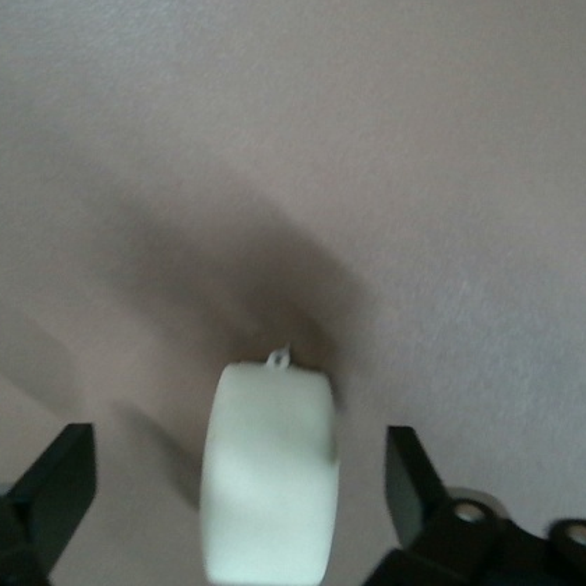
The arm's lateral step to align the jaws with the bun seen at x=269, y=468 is 0.009 metres right.
